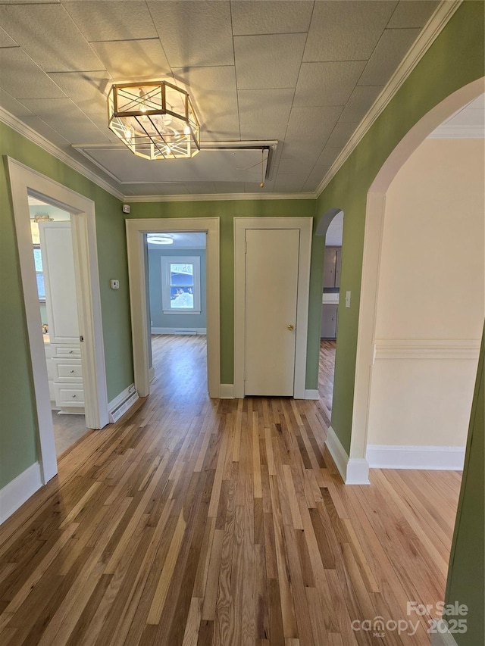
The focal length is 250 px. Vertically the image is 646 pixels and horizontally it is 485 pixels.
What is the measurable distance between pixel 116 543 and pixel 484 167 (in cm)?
326

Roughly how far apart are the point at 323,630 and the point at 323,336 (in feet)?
19.8

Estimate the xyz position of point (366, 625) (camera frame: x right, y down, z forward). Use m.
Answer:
(0.53, 1.30, 1.07)

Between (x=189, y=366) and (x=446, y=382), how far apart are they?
12.0 feet

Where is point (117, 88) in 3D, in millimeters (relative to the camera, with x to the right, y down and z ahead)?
(-612, -1146, 1224)

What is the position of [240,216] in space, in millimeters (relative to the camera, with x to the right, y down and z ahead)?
(-22, -1227, 2900)

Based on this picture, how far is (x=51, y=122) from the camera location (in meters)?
1.58

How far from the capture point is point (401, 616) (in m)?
1.10

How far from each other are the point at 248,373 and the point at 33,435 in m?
2.11

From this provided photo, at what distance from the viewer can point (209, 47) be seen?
108cm

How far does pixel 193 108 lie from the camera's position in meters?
1.45

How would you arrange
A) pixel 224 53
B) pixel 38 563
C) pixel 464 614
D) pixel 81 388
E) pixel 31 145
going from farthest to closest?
1. pixel 81 388
2. pixel 31 145
3. pixel 38 563
4. pixel 224 53
5. pixel 464 614

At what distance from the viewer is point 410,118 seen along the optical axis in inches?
44.9

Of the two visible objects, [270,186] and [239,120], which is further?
[270,186]

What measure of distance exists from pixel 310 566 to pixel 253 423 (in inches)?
54.4

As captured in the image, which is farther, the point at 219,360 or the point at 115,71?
the point at 219,360

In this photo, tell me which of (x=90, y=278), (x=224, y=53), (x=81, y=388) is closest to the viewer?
(x=224, y=53)

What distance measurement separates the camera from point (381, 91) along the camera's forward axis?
1303mm

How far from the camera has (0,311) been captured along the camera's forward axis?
4.97 ft

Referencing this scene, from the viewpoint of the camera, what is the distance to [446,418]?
1959mm

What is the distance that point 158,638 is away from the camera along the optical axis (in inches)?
40.2

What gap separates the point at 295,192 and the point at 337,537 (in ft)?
9.85

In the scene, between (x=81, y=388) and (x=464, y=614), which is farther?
(x=81, y=388)
